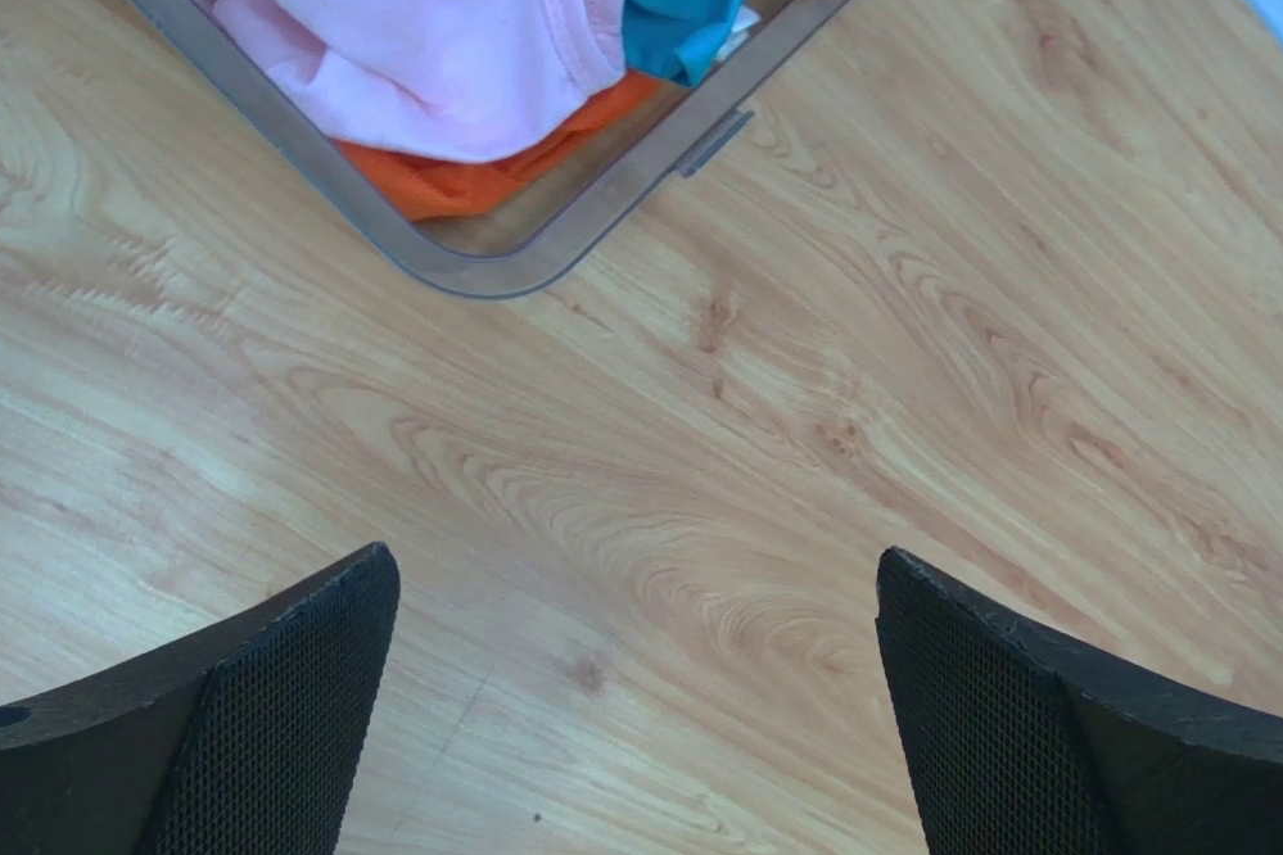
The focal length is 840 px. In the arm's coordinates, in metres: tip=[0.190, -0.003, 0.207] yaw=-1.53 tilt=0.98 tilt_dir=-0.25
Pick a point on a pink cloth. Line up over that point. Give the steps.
Pink cloth: pixel (430, 71)
Going straight down, the gripper lands at: (437, 523)
Gap right in the image ≈ -0.019 m
Gap up in the image ≈ 0.149 m
Image right, in the arm's axes = (cos(yaw), sin(yaw)) = (cos(-1.53), sin(-1.53)) = (0.041, -0.999)
Image up, in the arm's axes = (-sin(yaw), cos(yaw)) = (0.999, 0.041)
Move = gap right * image right + gap up * image up = -0.019 * (0.041, -0.999) + 0.149 * (0.999, 0.041) = (0.148, 0.025) m
Target = tip + move = (0.190, -0.003) + (0.148, 0.025) = (0.338, 0.022) m
Distance to move = sqrt(0.148^2 + 0.025^2) = 0.150 m
Lined up already (within 0.02 m)? 0.150 >= 0.02, so no
